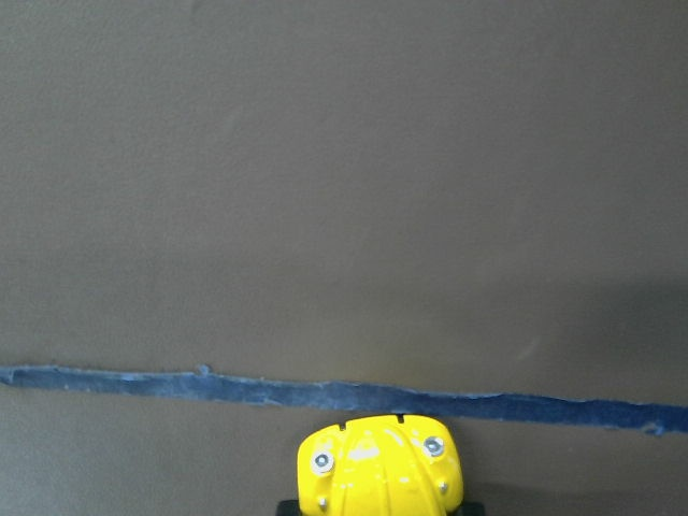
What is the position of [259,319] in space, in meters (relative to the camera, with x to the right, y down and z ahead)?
(-0.035, 0.024, 0.206)

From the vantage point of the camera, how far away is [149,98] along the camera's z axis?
204 millimetres

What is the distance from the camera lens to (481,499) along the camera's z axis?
203 mm

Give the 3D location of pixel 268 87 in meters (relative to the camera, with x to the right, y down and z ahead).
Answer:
(-0.031, -0.070, 0.201)

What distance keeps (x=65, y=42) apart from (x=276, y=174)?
102mm

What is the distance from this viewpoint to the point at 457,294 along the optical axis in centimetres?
20.2

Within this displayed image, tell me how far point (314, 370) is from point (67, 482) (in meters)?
0.118

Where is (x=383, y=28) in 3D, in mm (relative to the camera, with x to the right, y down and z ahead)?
(15, -92, 198)

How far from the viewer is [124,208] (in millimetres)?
206

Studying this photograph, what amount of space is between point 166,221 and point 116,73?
0.063 metres

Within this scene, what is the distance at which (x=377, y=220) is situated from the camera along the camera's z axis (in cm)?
20.2

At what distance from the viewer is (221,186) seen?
0.204m

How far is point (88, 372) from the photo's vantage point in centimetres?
21.0

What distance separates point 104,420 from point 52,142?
4.65 inches

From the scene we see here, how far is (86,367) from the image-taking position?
0.688ft

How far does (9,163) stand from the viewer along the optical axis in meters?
0.207

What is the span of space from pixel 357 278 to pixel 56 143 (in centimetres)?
13.6
